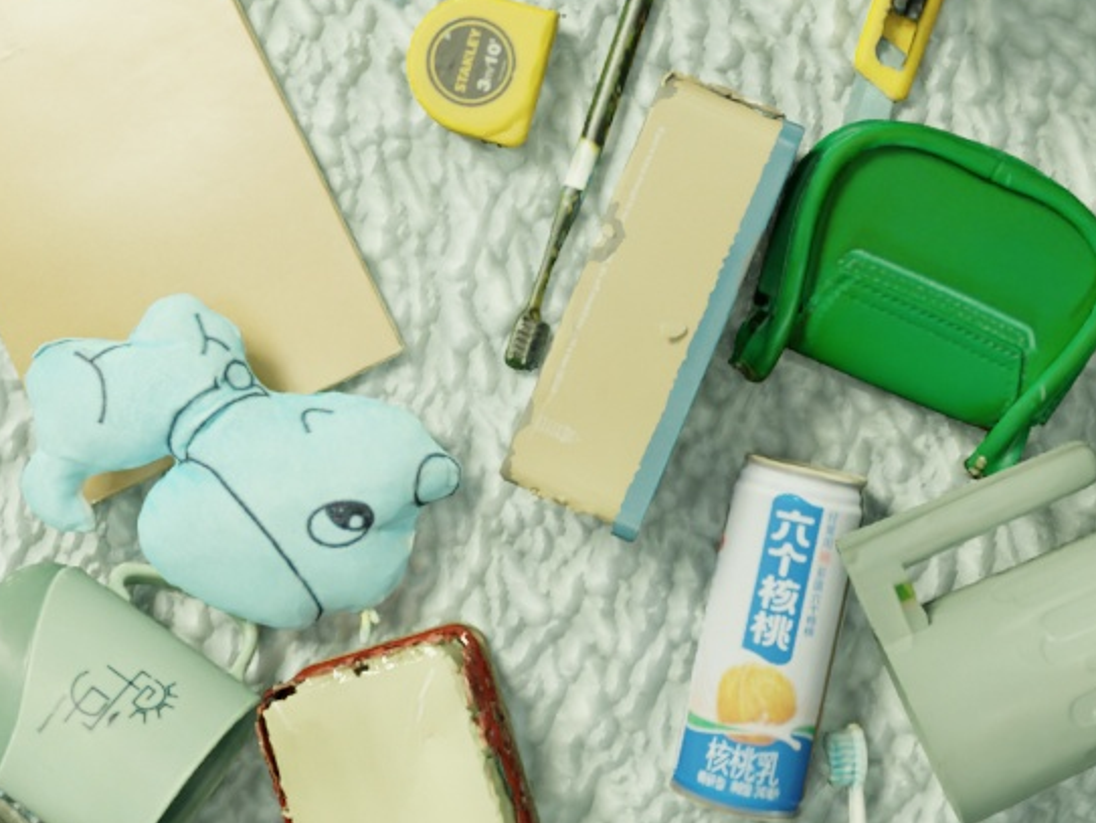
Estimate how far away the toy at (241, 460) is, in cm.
73.0
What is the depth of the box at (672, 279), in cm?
71.1
